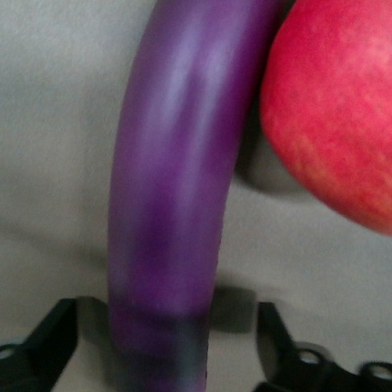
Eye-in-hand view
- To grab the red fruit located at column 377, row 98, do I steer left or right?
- right
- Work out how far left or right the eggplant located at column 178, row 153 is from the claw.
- right by 0.7 centimeters
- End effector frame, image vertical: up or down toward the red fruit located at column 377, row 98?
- up
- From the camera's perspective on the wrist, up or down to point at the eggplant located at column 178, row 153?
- up
